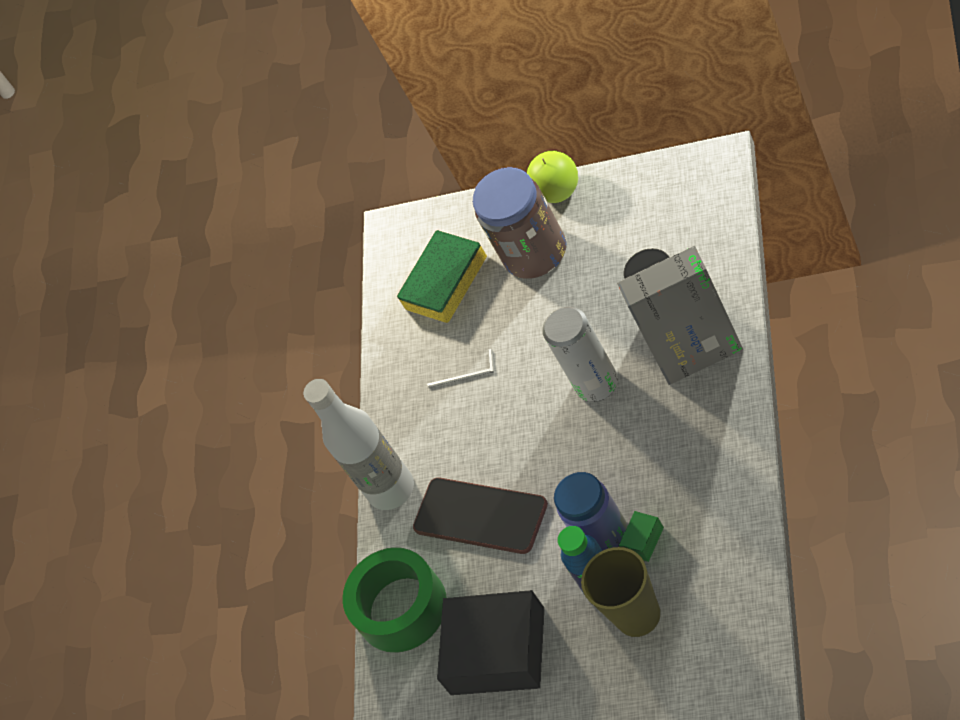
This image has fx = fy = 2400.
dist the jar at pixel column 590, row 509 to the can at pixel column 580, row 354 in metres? 0.20 m
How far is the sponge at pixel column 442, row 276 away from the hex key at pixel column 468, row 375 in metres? 0.14 m
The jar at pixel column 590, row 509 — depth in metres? 2.61 m
